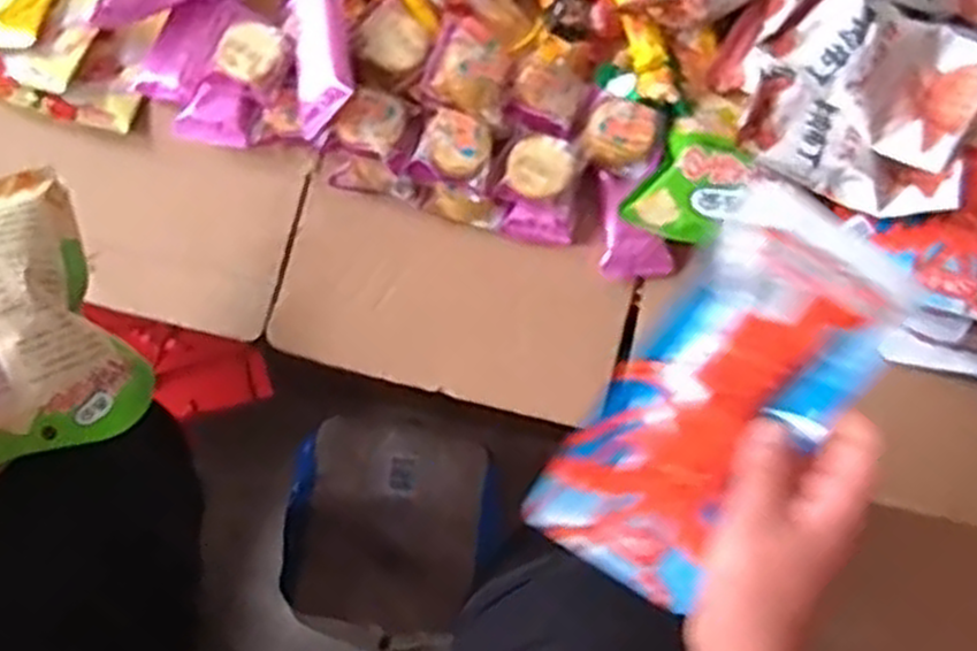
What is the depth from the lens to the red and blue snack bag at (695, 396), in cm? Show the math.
Edge pixels: (848, 223), (600, 571)
Actual span across the line of sight ≈ 21.1 cm
Apparent span = √((848 - 600)² + (571 - 223)²) = 427 px
Focal length ≈ 900 px
Distance from the camera = focal length · actual span / apparent span = 900 · 21.1 / 427 = 44.5 cm
